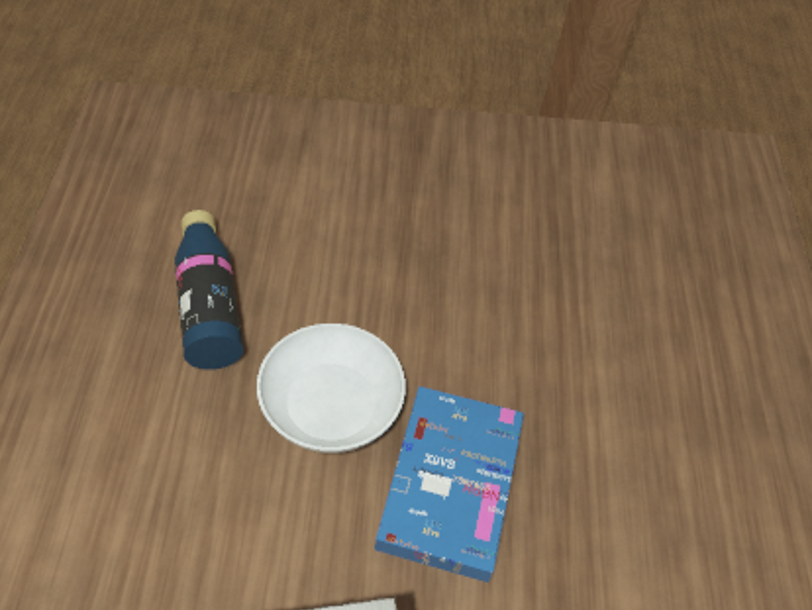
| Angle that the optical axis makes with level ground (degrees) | 53 |
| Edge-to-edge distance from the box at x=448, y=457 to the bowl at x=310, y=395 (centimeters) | 0.9 |
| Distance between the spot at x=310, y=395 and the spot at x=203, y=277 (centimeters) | 13.3 |
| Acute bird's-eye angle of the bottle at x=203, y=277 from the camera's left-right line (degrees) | 77 |
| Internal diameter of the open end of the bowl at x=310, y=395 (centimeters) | 11.2 |
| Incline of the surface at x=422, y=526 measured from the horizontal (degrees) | 0 |
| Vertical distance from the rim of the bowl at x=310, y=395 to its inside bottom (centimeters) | 2.7 |
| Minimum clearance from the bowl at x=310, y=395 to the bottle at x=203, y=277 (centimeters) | 2.3 |
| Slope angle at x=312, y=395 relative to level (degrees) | 0 |
